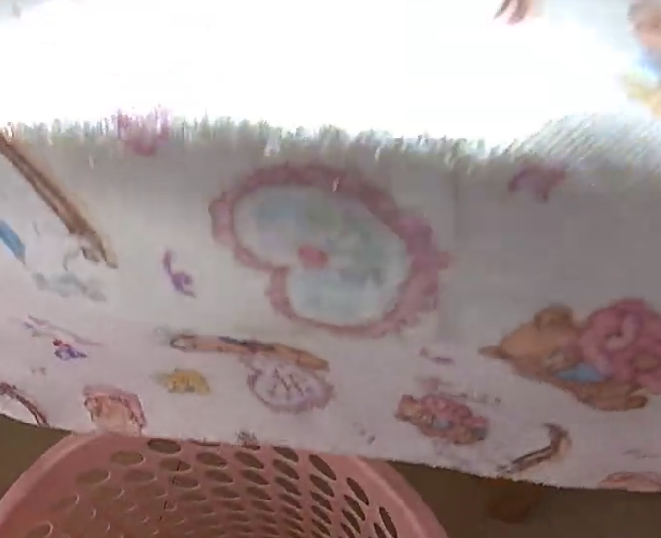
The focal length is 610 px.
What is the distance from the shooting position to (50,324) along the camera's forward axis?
0.13 meters

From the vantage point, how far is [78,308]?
4.63 inches

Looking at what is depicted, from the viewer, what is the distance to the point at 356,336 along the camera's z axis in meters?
0.10

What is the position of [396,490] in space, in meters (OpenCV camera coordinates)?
(0.029, 0.094, 0.247)

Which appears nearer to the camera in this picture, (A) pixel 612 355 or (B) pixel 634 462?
(A) pixel 612 355

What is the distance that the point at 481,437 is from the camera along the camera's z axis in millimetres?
142

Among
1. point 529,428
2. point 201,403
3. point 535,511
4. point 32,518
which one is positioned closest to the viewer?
point 529,428

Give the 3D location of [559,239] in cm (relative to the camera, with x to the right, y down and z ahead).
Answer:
(3.0, -0.5, 7.6)

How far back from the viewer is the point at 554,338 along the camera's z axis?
85 mm

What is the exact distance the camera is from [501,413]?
0.12m

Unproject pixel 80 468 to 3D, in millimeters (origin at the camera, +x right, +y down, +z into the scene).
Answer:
(-126, 96, 274)

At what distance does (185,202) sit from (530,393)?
68 mm

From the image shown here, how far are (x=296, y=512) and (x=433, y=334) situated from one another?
0.28m

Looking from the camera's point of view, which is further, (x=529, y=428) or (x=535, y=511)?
(x=535, y=511)

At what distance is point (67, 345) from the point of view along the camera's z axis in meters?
0.15

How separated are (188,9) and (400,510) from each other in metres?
0.22

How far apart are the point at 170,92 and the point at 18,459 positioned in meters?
0.51

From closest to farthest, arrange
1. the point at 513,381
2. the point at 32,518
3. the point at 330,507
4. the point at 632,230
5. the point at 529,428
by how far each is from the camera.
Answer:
the point at 632,230
the point at 513,381
the point at 529,428
the point at 32,518
the point at 330,507

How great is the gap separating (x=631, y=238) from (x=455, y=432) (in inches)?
3.34

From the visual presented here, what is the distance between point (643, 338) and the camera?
0.08m

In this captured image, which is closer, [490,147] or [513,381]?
[490,147]

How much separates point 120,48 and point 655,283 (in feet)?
0.28

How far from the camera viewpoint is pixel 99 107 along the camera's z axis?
0.274 ft
